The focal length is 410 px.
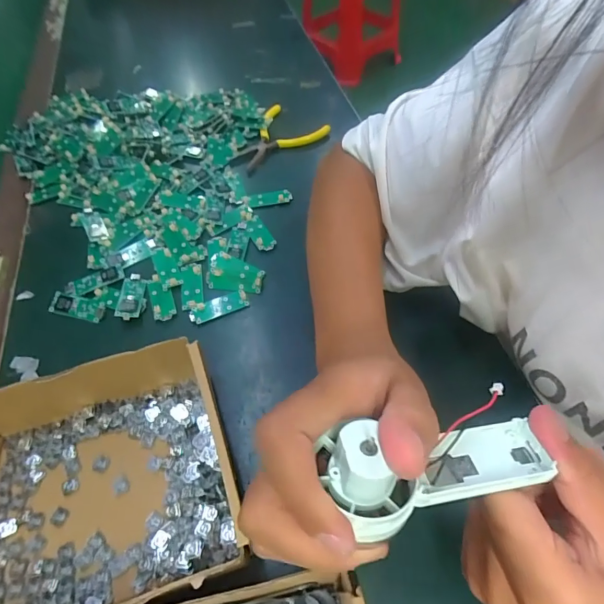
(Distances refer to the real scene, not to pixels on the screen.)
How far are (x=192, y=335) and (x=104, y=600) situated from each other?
18.2 cm

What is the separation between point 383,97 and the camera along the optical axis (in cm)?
223.1

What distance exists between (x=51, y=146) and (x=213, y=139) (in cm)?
18.4

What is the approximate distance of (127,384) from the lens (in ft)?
0.993

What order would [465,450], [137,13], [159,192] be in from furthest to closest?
[137,13]
[159,192]
[465,450]

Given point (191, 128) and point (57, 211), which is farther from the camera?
point (191, 128)

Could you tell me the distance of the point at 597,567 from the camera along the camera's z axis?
0.497ft

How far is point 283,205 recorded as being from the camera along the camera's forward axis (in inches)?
17.22

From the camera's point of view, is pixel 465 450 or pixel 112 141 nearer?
pixel 465 450

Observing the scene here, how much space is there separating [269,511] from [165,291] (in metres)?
0.271

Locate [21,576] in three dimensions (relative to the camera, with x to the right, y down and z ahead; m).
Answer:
(-0.169, 0.164, 0.247)

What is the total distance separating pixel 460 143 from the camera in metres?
0.266

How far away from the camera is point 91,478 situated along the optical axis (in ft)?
0.916

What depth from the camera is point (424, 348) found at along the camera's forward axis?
0.352 metres

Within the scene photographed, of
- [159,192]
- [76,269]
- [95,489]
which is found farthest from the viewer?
[159,192]

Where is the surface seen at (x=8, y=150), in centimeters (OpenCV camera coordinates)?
(-35.6, -18.4, 50.0)

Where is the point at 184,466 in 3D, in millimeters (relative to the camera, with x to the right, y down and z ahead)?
(-80, 111, 279)

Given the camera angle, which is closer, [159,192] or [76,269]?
[76,269]

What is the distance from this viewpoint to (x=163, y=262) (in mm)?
390

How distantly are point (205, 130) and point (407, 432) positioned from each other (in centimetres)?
47.1

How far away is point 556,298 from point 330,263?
0.470 feet

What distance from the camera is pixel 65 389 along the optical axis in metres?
0.281

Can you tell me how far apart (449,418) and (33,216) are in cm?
45.9
